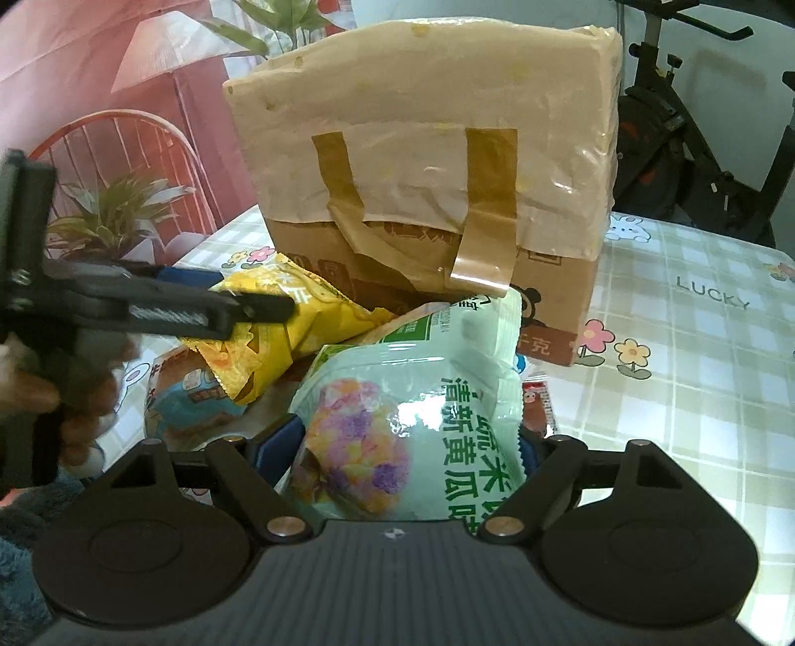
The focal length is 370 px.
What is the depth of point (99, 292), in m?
0.119
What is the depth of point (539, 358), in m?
0.255
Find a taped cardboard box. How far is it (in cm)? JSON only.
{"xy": [423, 149], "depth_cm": 19.4}
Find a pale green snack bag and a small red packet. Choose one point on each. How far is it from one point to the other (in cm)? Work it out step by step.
Pale green snack bag: pixel (398, 388), depth ≈ 11.7 cm
Small red packet: pixel (537, 403), depth ≈ 23.2 cm
Gap in the image plane ≈ 9.9 cm
Depth gap = 23.2 − 11.7 = 11.5 cm
Straight-line distance = √(gap in the image plane² + depth gap²) = √(9.9² + 11.5²) = 15.2 cm
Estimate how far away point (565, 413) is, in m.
0.223
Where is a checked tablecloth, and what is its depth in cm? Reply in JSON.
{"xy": [696, 348], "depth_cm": 23.0}
